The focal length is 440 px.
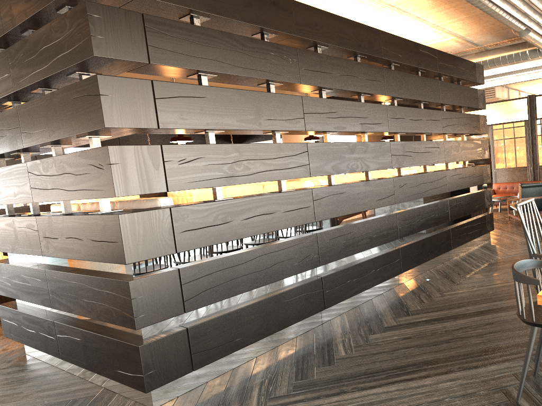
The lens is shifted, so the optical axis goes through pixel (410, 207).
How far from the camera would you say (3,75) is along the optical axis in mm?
3099

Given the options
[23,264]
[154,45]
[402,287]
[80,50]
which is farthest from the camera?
[402,287]

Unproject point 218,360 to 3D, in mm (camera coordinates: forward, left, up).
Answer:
(3032, 1317, -1057)

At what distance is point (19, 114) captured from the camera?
3039 millimetres

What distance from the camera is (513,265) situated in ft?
7.91

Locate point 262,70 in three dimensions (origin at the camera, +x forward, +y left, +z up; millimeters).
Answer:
(3318, 1117, 1033)

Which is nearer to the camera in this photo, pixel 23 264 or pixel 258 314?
pixel 258 314

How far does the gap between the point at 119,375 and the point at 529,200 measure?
2.82 m

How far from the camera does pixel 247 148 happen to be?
3.19m

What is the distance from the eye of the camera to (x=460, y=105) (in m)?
6.16

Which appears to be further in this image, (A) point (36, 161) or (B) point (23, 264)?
(B) point (23, 264)

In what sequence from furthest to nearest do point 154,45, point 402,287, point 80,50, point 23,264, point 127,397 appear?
point 402,287
point 23,264
point 127,397
point 154,45
point 80,50

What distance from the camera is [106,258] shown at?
2.62 m

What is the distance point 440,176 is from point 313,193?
2.26 metres

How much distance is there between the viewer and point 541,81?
11.3 metres

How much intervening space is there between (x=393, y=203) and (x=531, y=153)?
24.2 ft

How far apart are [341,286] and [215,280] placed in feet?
4.20

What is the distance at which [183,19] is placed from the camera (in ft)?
9.88

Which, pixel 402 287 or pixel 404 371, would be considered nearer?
pixel 404 371

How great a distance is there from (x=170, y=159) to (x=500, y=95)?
9576 mm

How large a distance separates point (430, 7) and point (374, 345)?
383 cm

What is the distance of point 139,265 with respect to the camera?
2.61 meters

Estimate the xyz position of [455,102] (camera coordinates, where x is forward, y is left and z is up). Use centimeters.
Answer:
(604, -62, 144)
